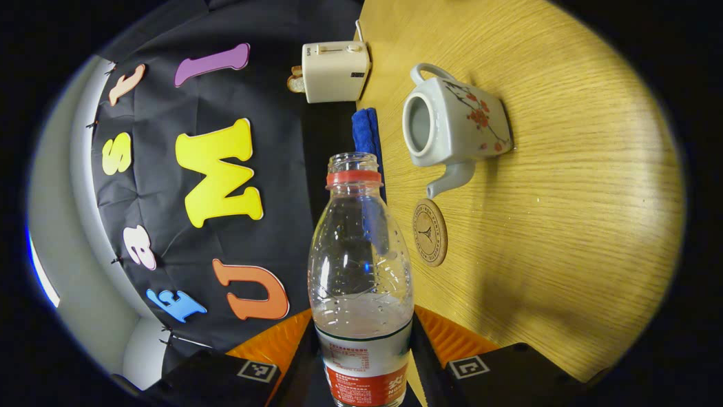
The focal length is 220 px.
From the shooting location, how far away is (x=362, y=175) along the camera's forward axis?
0.100m

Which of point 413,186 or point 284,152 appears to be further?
point 284,152

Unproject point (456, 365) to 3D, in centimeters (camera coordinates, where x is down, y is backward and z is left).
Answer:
(7.0, -5.5, -3.7)

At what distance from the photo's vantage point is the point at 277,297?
639 mm

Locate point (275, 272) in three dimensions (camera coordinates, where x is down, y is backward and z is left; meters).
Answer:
(0.247, -0.630, 0.278)

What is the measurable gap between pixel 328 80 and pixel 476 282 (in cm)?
51.6

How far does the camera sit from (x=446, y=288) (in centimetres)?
29.3

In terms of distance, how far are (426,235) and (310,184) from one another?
38.6 cm

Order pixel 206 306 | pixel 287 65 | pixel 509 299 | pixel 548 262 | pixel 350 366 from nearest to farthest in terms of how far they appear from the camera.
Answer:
pixel 350 366
pixel 548 262
pixel 509 299
pixel 287 65
pixel 206 306

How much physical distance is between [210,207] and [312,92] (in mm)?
501

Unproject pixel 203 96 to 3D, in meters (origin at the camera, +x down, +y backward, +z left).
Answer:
(-0.422, -0.499, 0.528)

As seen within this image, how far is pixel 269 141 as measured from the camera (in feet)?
1.881

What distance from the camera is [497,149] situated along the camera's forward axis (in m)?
0.151

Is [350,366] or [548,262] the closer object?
[350,366]

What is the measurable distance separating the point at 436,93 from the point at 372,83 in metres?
0.400

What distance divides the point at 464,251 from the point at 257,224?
574 millimetres

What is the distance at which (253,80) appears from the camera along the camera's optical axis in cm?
52.1

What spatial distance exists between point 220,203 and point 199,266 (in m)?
0.312

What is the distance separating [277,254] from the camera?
0.624 meters

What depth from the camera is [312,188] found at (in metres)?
0.609

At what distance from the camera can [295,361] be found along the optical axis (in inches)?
2.70

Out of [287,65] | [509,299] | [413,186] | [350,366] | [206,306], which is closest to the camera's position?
[350,366]

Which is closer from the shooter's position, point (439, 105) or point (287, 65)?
point (439, 105)
